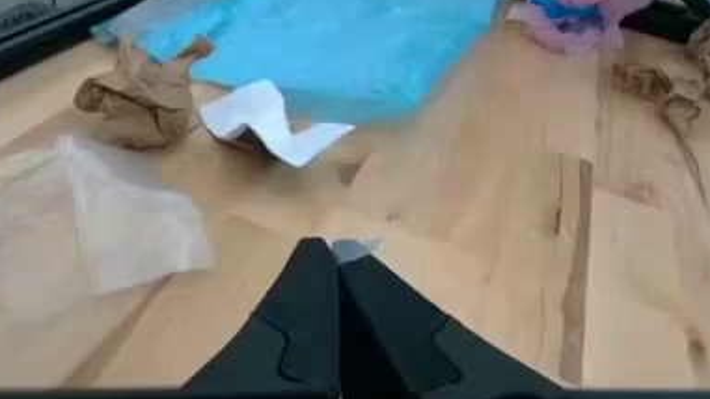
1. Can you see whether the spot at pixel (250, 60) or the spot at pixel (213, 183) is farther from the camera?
The spot at pixel (250, 60)
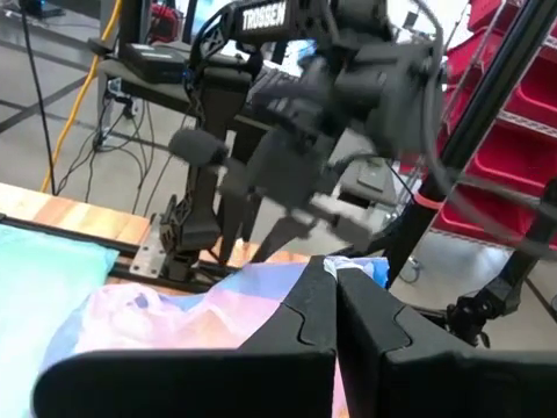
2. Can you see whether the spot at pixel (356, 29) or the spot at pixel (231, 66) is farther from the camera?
The spot at pixel (231, 66)
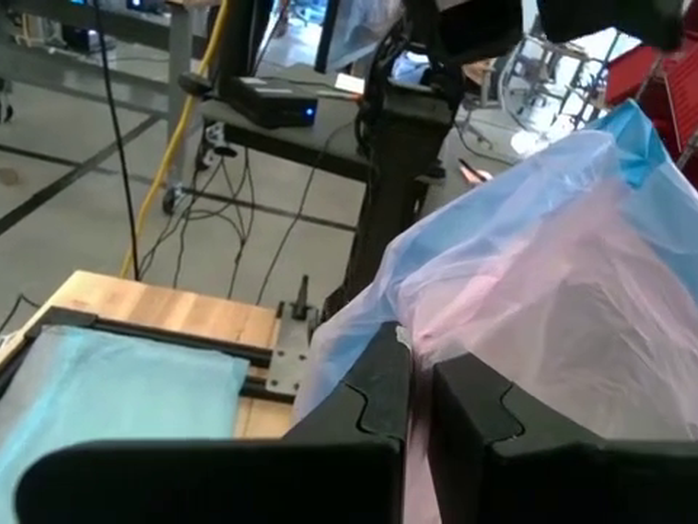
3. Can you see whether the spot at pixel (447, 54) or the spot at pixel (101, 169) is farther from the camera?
The spot at pixel (101, 169)
